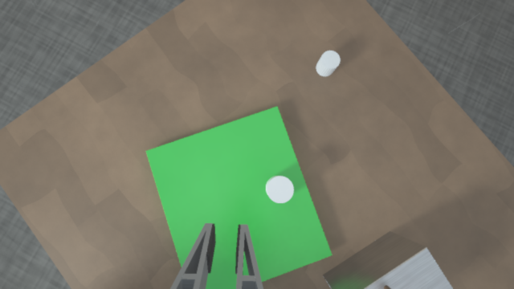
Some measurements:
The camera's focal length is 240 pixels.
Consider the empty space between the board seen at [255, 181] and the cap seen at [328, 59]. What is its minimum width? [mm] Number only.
62
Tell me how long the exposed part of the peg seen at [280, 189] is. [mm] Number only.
21
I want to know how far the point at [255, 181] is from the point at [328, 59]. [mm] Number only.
147
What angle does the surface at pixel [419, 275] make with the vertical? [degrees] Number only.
90
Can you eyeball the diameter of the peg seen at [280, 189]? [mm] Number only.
25
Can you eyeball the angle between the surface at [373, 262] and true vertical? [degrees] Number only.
0
